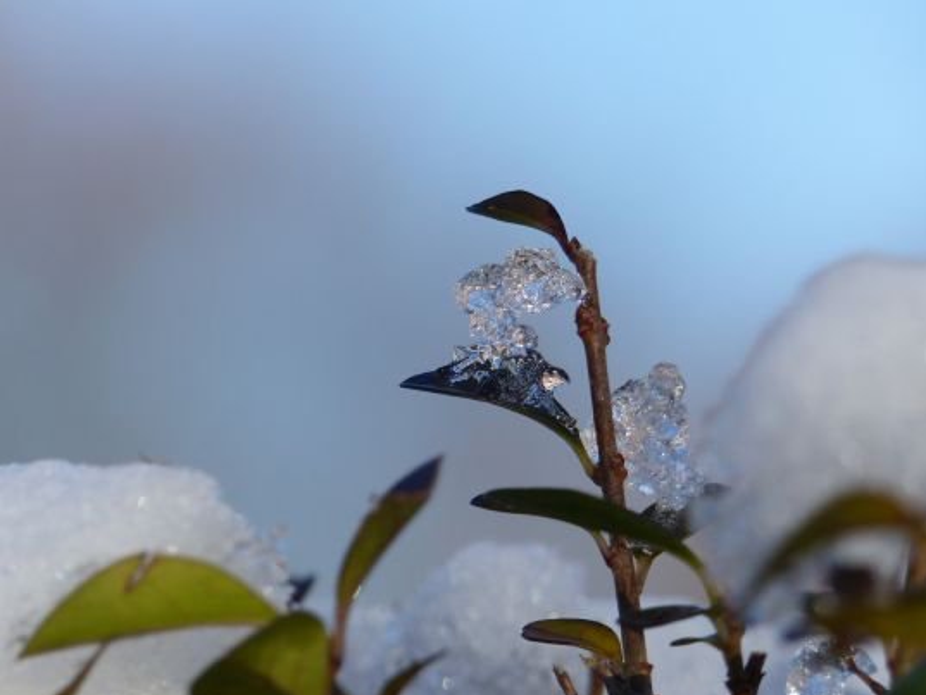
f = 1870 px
> Which has the larger distance to the camera, the spot at pixel (487,352) or the clump of ice near (861,399)? Format: JSON
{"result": "spot at pixel (487,352)"}
> In this picture, how far from the camera is the green leaf near (149,602) (inches)? Format: JSON
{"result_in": 10.8}
> Estimate depth: the spot at pixel (775,369). (Unit: inches) Format: JSON
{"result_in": 10.9}
> I wonder if the spot at pixel (518,369) is further away from the camera than the spot at pixel (859,363). Format: JSON
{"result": true}
